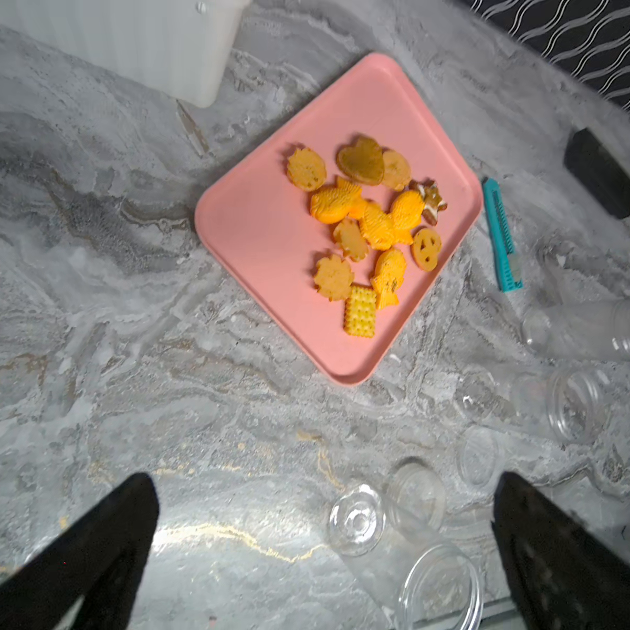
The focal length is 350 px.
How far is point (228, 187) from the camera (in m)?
0.319
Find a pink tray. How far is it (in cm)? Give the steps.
Pixel: (259, 232)
Endpoints: (279, 129), (422, 298)
Size in the image = √((422 − 279)² + (298 − 129)²) = 221 px
Real size ≈ 22.2 cm
Distance = focal length × real size ÷ size in the image = 350 × 22.2 ÷ 221 = 35.2 cm
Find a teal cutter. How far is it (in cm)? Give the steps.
Pixel: (508, 265)
Endpoints: (493, 179), (511, 290)
Size in the image = √((511 − 493)² + (290 − 179)²) = 112 px
Real size ≈ 14.0 cm
Distance = focal length × real size ÷ size in the image = 350 × 14.0 ÷ 112 = 43.8 cm
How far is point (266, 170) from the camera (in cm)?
33.7
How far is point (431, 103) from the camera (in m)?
0.449
